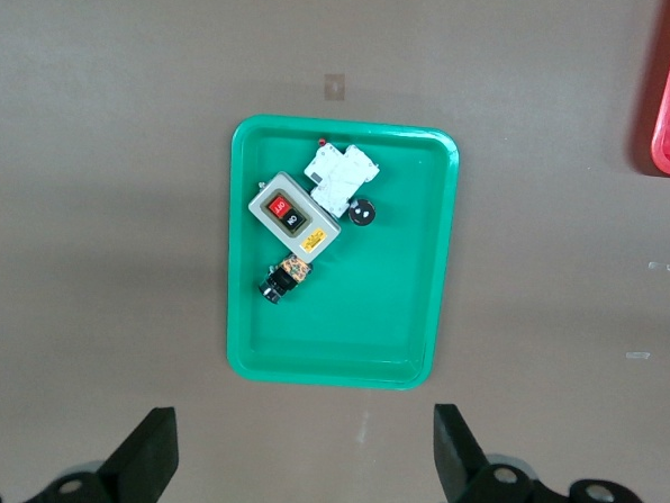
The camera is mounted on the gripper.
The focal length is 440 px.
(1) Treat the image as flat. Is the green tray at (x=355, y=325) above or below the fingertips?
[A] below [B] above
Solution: B
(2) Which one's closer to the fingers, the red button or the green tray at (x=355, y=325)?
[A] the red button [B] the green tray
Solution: A
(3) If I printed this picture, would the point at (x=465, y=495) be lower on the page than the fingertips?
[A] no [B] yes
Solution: B
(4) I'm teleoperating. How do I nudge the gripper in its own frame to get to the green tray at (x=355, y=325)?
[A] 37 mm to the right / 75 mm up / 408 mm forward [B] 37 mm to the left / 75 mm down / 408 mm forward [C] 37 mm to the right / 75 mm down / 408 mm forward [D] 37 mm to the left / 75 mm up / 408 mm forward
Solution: C
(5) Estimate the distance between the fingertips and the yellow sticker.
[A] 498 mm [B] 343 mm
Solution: B
